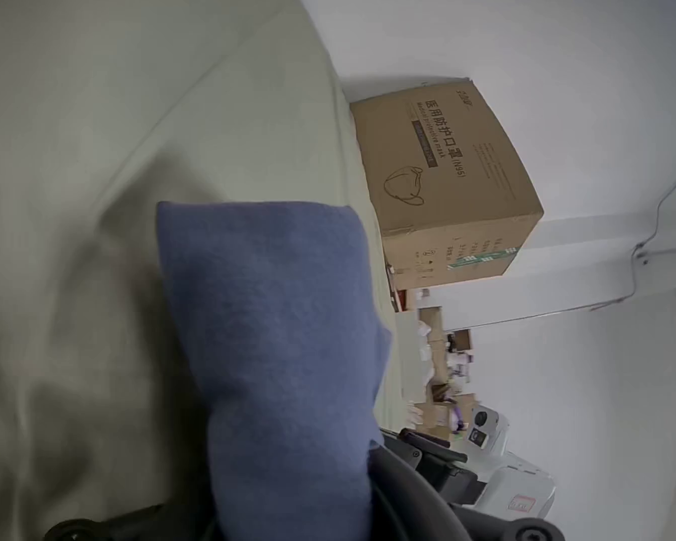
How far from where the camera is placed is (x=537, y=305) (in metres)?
2.75

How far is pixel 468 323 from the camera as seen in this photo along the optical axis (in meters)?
2.88

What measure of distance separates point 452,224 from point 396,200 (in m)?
0.17

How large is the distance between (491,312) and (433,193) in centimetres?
258.5

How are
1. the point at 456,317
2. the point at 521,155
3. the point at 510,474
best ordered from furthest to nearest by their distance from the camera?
the point at 456,317 > the point at 521,155 > the point at 510,474

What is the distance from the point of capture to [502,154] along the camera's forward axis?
76.9 centimetres

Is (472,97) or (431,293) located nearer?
(472,97)

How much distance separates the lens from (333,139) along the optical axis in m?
0.37

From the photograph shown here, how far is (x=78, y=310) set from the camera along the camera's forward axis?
0.140 ft

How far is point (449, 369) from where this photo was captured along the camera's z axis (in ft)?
8.13

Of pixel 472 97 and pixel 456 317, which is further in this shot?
pixel 456 317

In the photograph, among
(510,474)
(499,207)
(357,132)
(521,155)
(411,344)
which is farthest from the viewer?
(521,155)

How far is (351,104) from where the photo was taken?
100.5cm

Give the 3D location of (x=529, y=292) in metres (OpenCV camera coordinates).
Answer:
(2.187, 0.164, 2.818)

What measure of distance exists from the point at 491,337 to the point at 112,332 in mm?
3363

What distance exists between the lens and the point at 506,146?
774 mm

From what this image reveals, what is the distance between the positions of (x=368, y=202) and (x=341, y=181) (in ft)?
1.20

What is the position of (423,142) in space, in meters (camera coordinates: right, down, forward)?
(0.282, -0.418, 0.858)

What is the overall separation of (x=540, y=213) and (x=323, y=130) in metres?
0.69

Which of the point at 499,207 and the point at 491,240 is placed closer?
the point at 499,207

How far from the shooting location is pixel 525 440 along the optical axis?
2.35 m

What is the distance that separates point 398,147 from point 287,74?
0.73m

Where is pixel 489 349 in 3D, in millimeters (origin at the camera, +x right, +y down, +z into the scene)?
(1691, 805, 2799)
